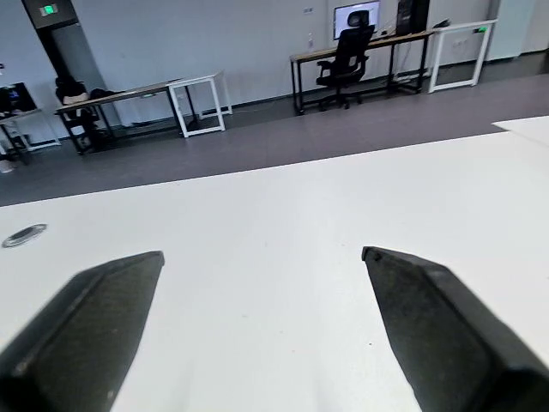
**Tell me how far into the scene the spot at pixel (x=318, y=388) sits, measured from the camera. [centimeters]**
about 15.9cm

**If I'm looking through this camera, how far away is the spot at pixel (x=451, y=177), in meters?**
about 0.324m

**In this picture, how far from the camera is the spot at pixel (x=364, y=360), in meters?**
about 0.166m

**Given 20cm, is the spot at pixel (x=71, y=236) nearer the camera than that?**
nope

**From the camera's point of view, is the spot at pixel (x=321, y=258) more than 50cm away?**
nope

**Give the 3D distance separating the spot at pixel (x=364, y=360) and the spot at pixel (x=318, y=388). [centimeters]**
about 3.4cm

